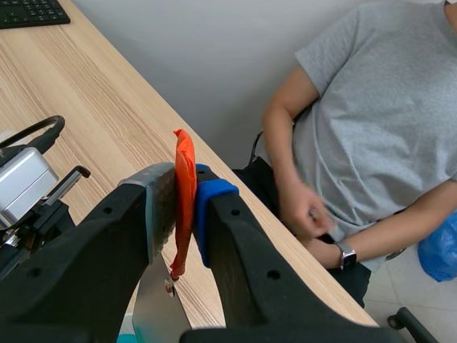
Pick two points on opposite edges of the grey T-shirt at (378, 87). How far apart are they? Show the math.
Physical size ≈ 49.6 cm
Opposite edges: (378, 2), (378, 220)
Size in the image = 220 - 2 = 218 px
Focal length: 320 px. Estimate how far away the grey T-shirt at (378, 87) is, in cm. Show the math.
Distance = focal length · physical size / size in the image = 320 · 49.6 / 218 = 72.8 cm
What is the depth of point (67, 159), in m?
0.49
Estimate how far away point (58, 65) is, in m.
0.61
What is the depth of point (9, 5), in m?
0.66
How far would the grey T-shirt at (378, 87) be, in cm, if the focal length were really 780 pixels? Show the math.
Distance = focal length · physical size / size in the image = 780 · 49.6 / 218 = 177.5 cm
